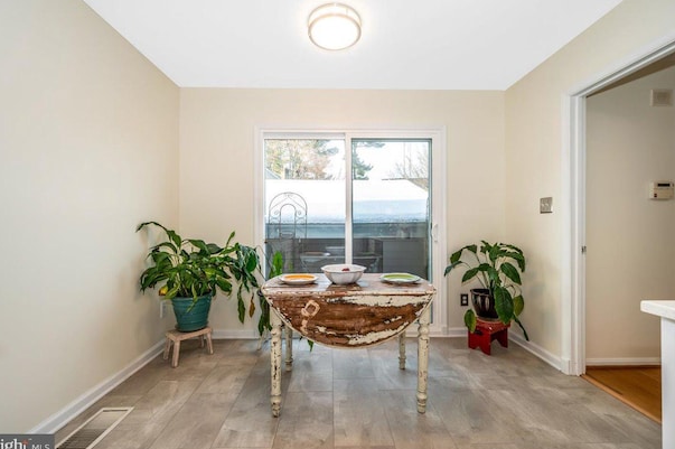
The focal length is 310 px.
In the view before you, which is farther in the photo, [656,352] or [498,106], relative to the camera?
[498,106]

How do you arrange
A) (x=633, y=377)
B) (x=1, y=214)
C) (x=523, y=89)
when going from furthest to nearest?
(x=523, y=89) > (x=633, y=377) > (x=1, y=214)

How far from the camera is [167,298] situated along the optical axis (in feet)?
7.29

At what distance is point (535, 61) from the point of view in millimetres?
2412

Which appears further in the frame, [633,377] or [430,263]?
[430,263]

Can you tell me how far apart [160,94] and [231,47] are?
800 millimetres

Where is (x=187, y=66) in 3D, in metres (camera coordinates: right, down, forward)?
(-1.21, -1.27, 2.47)

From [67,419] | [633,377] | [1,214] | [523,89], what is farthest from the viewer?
[523,89]

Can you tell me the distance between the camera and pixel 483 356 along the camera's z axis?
2452mm

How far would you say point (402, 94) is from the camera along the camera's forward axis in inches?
114

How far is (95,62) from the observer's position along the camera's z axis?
6.05 feet

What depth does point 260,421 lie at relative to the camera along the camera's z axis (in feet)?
5.38

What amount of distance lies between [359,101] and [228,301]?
2.23 m

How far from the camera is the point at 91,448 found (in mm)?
1448

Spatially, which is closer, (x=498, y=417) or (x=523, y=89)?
(x=498, y=417)

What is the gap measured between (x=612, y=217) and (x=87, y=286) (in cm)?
352

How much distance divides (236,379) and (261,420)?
531 millimetres

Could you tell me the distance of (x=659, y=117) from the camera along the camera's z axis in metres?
2.25

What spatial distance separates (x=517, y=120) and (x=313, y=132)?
183 centimetres

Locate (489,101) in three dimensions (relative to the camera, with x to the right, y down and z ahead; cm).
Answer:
(145, -117, 294)

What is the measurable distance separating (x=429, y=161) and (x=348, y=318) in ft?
6.34

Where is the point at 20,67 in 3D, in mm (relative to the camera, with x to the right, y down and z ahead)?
(-1450, -718, 1398)

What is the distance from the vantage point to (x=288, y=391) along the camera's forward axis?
6.35 ft
